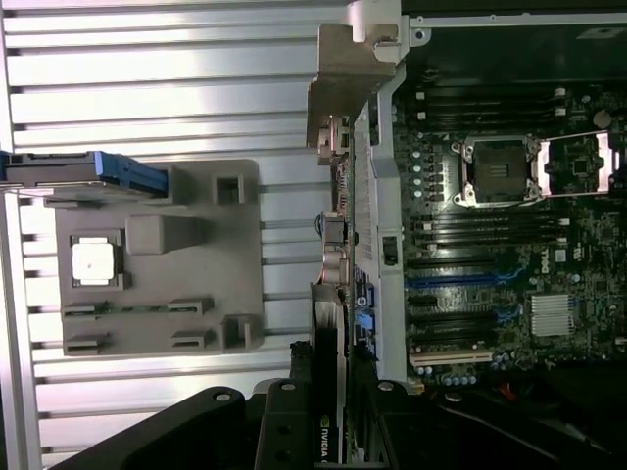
Q: What is the depth value of the gpu at (330,343)?
A: ~138 mm
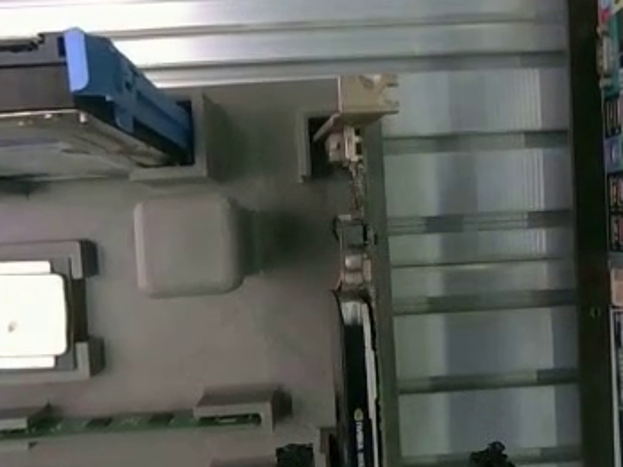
Q: What is the depth value of the tray at (133,444)?
A: ~337 mm
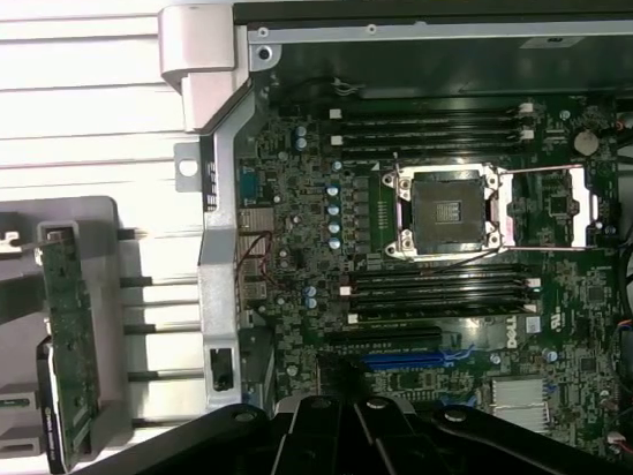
Q: What is the depth value of the motherboard at (459,293)?
A: ~362 mm
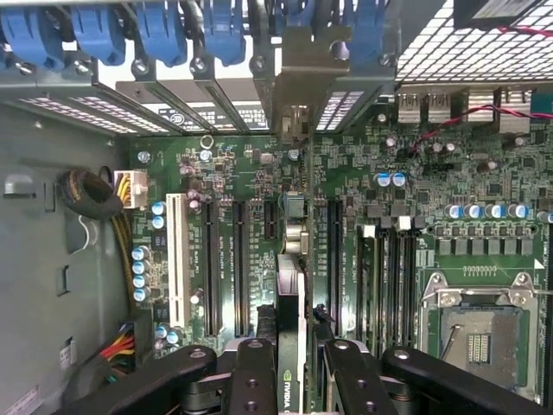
Q: What is the depth value of the green board at (484,173)?
A: ~217 mm
